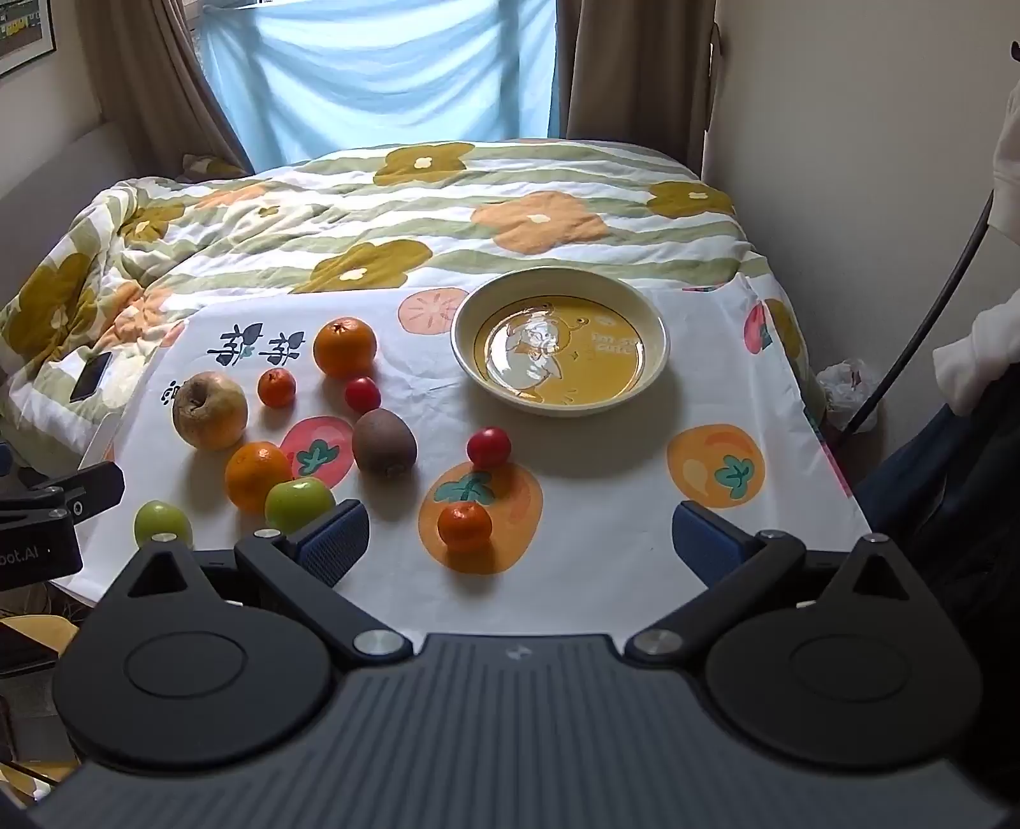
How wide should I open the fingers to get around the cherry tomato near <489, 447>? In mm, please. -> I'd say 35 mm.
How far apart are the small tangerine near <464, 525> and the white printed cloth near <606, 485> in real space, point to point? In mm, please. -> That's roughly 117 mm.
How far is the kiwi near <384, 442> away from the brownish apple near <209, 410>? In mm, please. -> approx 162 mm
How far does the camera sit from the small tangerine near <464, 525>? In mm, please. -> Looks like 308 mm.
